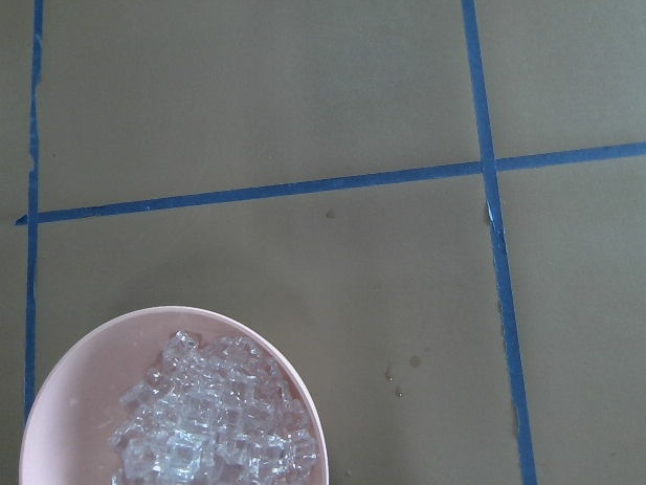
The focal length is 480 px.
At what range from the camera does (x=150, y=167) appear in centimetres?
43.3

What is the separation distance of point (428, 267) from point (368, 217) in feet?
0.208

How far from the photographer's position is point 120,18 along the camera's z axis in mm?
458

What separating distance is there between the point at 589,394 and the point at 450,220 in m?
0.163

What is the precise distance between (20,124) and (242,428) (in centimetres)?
35.7

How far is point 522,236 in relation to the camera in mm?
378

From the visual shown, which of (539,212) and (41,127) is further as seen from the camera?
(41,127)

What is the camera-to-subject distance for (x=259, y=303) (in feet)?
1.319

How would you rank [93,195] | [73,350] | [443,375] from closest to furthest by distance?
[73,350]
[443,375]
[93,195]

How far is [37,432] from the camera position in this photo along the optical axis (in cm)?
32.0

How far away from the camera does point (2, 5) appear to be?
1.580ft

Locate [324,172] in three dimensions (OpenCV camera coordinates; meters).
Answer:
(0.001, -0.059, 0.408)

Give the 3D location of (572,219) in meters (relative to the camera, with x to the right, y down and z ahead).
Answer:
(0.192, -0.018, 0.375)

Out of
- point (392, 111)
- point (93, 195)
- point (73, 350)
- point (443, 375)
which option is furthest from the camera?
point (93, 195)

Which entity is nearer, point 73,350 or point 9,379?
point 73,350

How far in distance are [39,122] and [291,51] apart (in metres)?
0.249

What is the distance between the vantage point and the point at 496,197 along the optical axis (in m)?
0.385

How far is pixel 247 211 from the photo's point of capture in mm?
414

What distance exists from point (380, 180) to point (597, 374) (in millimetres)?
218

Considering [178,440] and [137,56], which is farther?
[137,56]

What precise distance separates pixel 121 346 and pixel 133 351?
1.6cm

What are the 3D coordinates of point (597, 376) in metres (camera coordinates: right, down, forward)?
(0.202, 0.099, 0.358)

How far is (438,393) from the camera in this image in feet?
1.222
